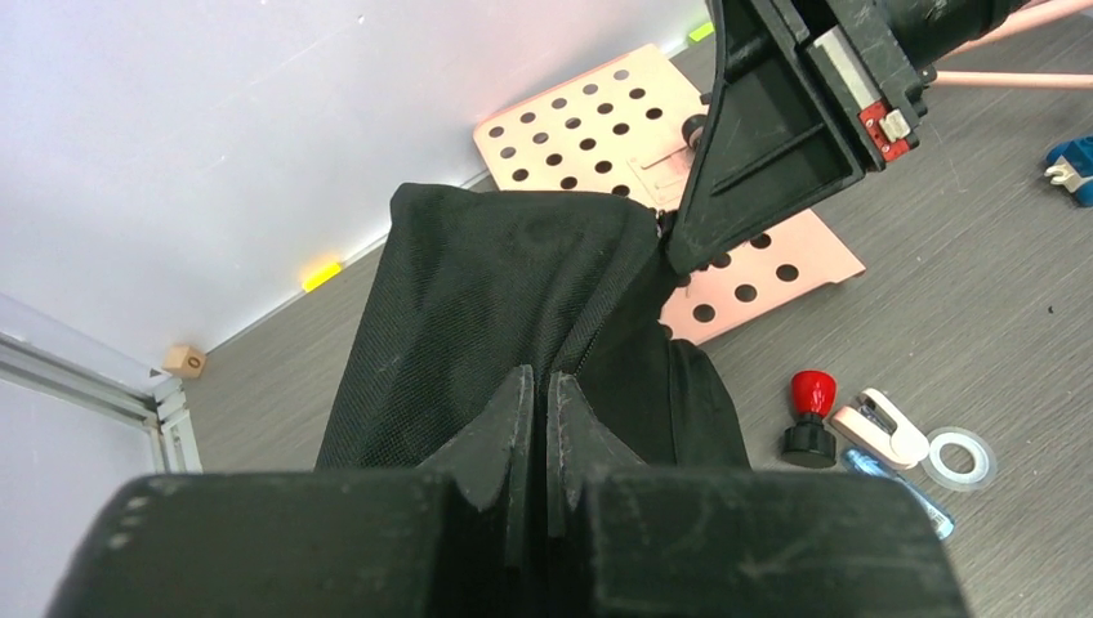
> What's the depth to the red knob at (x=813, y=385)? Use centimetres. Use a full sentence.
Looking through the camera, the red knob at (x=813, y=385) is about 46.3 centimetres away.
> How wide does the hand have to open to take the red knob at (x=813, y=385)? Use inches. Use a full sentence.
The red knob at (x=813, y=385) has a width of 1.3 inches.
